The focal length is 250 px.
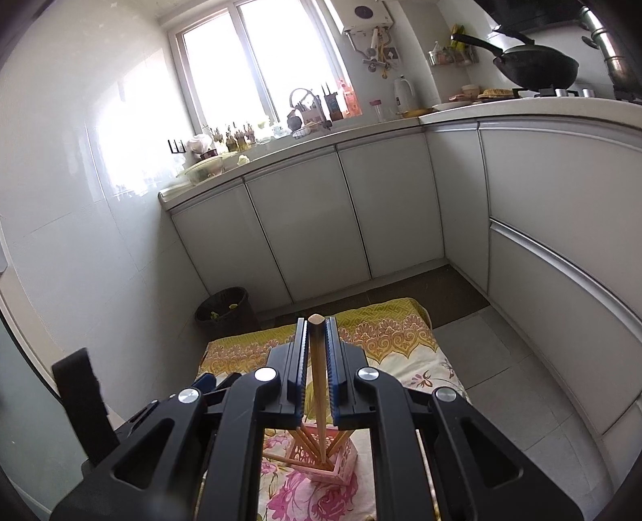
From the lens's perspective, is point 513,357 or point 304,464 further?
point 513,357

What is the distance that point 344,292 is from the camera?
1.234 meters

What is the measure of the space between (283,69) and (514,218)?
159.9 centimetres

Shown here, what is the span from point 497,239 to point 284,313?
1018mm

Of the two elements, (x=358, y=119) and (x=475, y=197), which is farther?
(x=358, y=119)

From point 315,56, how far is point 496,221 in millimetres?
1511

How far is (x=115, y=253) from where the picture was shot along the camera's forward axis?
620mm

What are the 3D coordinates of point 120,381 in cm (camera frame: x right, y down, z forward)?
(-57.0, 34.3, 47.4)

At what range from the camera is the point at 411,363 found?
45.4cm

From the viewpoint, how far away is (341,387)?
0.074m

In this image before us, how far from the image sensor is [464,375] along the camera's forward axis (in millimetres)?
663

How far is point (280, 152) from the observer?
36.39 inches

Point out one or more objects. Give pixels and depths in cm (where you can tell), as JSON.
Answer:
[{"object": "wooden chopstick", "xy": [317, 381]}, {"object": "holder", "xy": [330, 462], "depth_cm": 25.5}]

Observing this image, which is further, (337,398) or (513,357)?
(513,357)

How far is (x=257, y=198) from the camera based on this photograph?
3.290ft

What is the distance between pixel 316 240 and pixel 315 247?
0.108ft

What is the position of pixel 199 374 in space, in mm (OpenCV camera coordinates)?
(-335, 313, 579)

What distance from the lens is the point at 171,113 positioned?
113.5 cm
